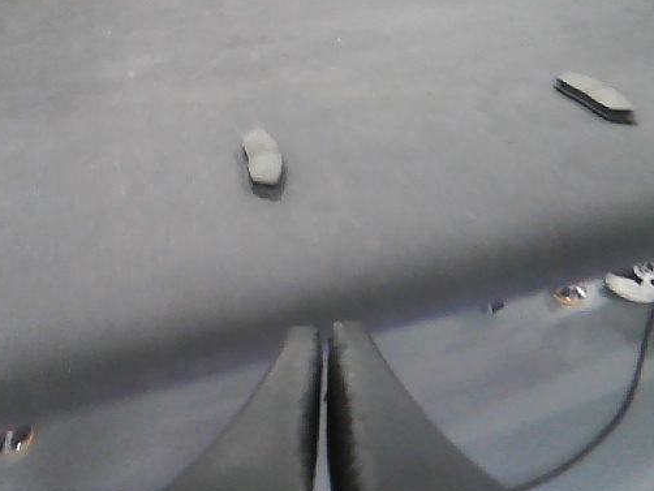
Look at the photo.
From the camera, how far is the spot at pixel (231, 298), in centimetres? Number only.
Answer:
49.7
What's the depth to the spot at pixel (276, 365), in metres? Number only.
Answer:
0.097
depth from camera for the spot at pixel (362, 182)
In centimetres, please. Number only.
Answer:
59.5
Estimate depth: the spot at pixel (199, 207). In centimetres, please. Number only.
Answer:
57.2
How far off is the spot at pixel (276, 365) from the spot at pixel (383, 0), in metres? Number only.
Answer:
0.988
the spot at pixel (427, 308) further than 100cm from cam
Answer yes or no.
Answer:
No.
